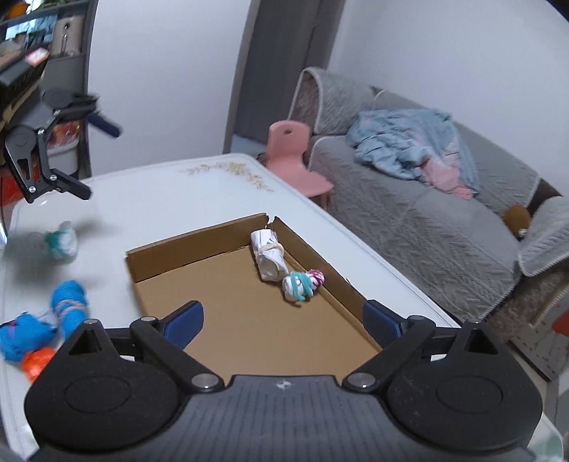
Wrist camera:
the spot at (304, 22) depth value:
1.42 m.
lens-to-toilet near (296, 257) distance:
No toilet in this image.
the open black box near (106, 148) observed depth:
Can't see any open black box.
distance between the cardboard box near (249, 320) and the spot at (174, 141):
1.30 m.
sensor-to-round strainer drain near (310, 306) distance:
Round strainer drain not visible.
